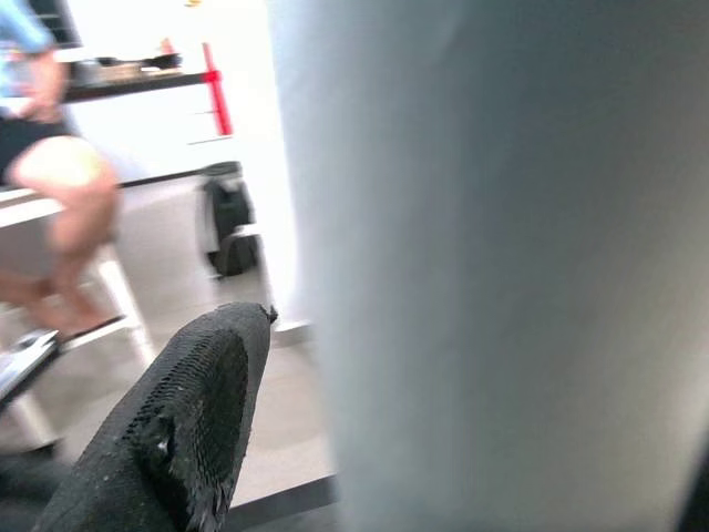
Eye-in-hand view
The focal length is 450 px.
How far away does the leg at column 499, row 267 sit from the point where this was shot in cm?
4.1 centimeters
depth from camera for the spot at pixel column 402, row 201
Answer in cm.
4.1 centimeters
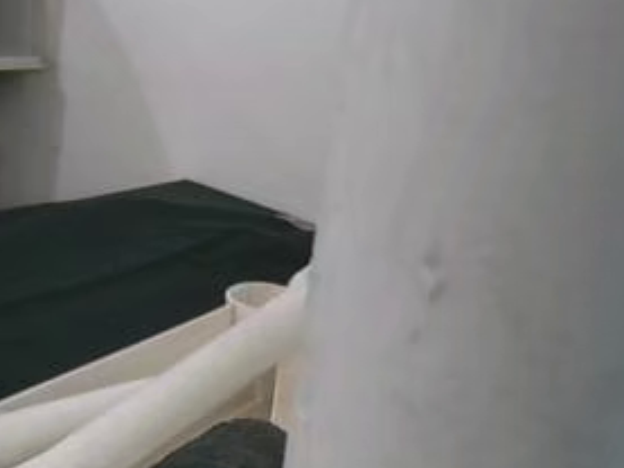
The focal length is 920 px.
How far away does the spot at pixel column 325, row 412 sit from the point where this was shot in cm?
5.8 centimeters
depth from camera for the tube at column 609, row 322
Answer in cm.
5.0 centimeters
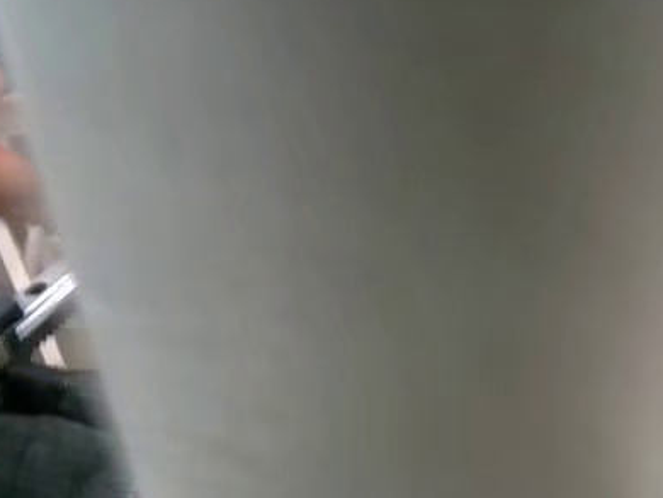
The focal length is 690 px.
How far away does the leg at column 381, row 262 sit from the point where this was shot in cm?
5.1 centimeters
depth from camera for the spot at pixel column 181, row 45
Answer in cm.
4.7 centimeters
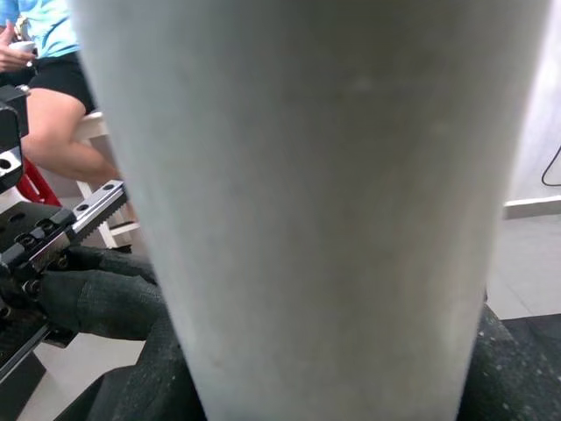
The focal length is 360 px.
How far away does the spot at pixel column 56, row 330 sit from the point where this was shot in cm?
16.3 centimeters
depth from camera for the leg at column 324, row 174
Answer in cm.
4.6 centimeters
